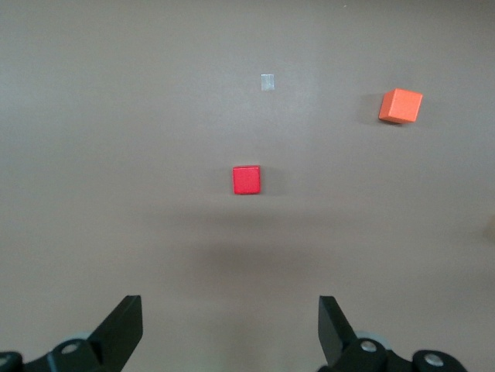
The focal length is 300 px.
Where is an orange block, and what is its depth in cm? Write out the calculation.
Pixel: (401, 105)
Opposite edges: (382, 102), (419, 110)
Apparent size = √((419 − 382)² + (110 − 102)²) = 38 px
Actual size ≈ 6.3 cm
Depth = focal length × actual size / apparent size = 300 × 6.3 / 38 = 49.7 cm
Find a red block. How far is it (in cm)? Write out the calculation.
Pixel: (246, 178)
Opposite edges: (246, 166), (246, 194)
Apparent size = 194 − 166 = 28 px
Actual size ≈ 5.1 cm
Depth = focal length × actual size / apparent size = 300 × 5.1 / 28 = 54.6 cm
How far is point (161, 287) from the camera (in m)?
0.634
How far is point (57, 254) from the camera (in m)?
0.632
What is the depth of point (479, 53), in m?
0.540
